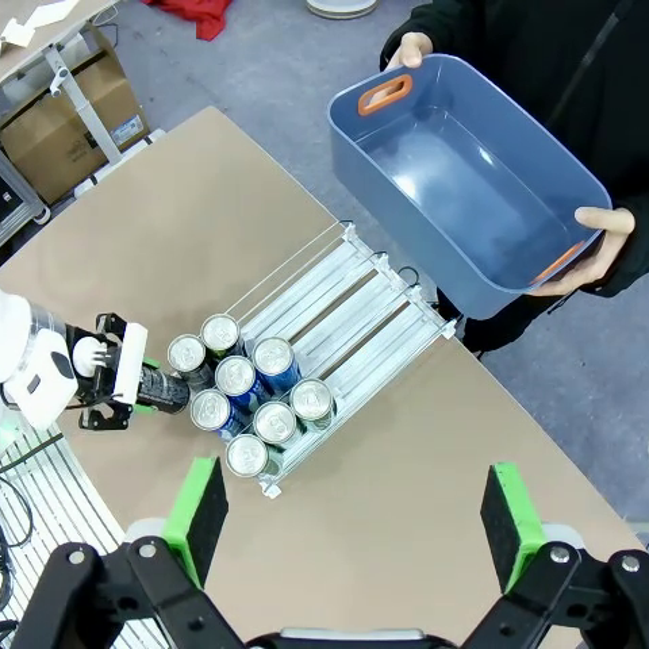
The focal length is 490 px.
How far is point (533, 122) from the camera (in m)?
0.476
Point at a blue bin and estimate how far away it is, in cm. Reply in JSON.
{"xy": [465, 181], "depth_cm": 55.3}
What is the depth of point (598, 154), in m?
0.535
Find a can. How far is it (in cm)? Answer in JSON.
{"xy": [273, 357], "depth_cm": 60.3}
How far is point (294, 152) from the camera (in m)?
1.932
